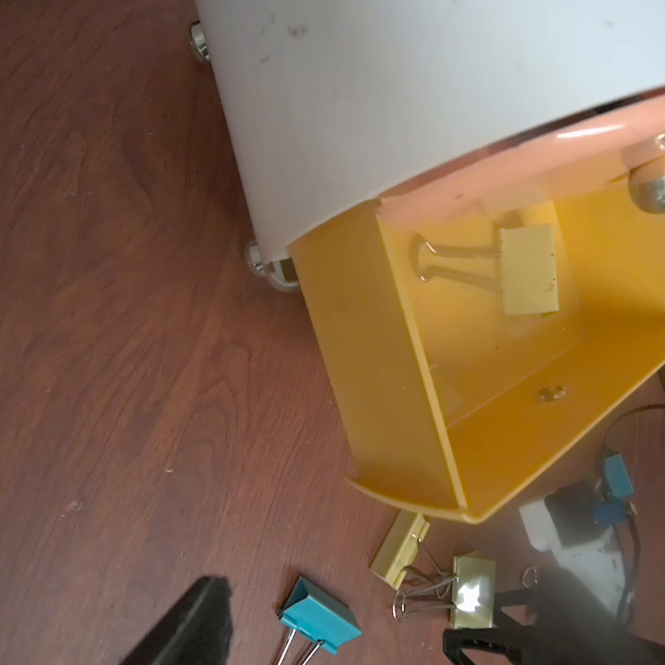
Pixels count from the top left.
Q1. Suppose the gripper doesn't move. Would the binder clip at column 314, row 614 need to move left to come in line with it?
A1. no

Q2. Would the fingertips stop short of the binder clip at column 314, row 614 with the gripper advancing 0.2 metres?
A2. no

